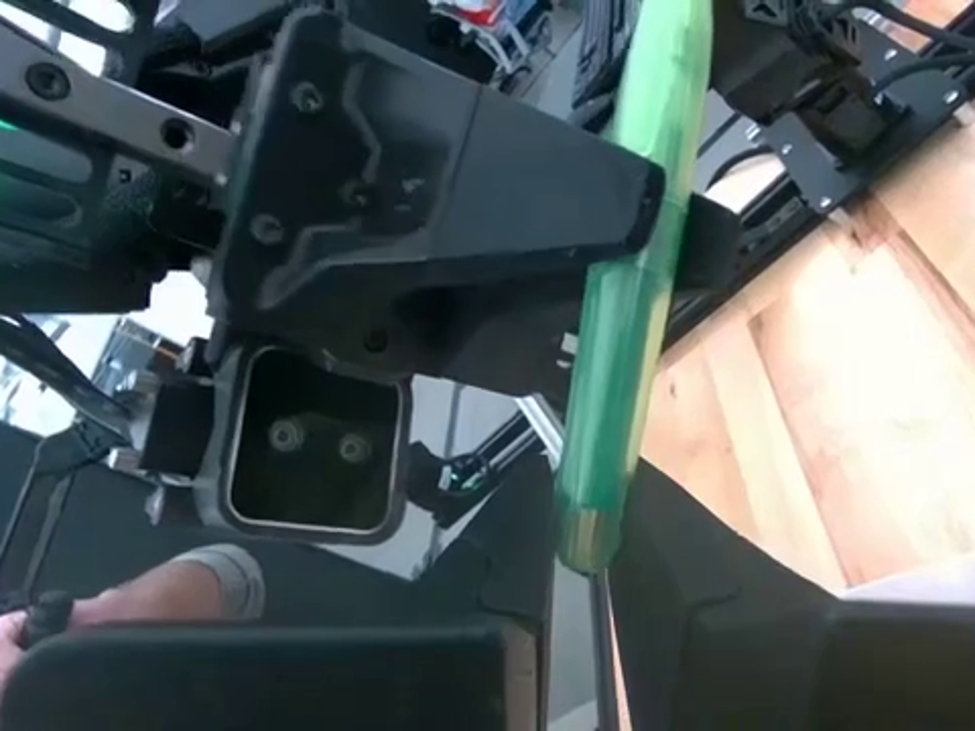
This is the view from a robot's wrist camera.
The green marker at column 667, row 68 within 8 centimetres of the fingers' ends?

yes

